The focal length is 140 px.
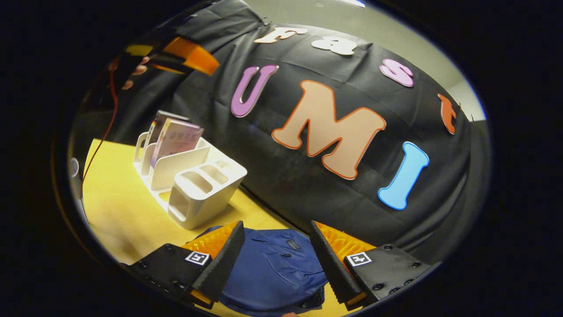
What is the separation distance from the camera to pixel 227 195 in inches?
15.26

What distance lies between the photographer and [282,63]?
19.49 inches

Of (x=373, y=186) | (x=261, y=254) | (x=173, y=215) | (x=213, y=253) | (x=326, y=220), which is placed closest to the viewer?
(x=213, y=253)

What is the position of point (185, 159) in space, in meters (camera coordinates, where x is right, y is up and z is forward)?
(-0.309, 0.011, 0.373)

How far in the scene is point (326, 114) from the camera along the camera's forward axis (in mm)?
474

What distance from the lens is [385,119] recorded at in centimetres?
39.9

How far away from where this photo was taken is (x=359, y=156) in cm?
44.8

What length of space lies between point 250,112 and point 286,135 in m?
0.209

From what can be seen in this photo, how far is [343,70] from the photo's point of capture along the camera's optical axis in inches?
17.08

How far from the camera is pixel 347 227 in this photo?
48.1 centimetres

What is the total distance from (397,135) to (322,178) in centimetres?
35.7

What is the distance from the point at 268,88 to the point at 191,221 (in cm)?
61.5

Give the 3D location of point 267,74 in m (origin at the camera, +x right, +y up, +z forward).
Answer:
(-0.067, 0.443, 0.512)

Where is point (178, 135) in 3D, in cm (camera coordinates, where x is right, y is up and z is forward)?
(-32.2, 9.3, 34.2)

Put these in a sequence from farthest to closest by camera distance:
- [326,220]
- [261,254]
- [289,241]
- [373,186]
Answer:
[326,220], [373,186], [289,241], [261,254]

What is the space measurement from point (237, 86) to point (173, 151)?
1.541 ft

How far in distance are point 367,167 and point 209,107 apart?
2.700ft

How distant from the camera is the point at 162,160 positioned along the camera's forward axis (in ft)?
0.920

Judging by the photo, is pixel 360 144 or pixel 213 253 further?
pixel 360 144

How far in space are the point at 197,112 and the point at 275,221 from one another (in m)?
0.771

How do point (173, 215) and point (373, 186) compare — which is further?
point (373, 186)

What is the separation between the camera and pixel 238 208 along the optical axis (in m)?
0.519

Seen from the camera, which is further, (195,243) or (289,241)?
(289,241)
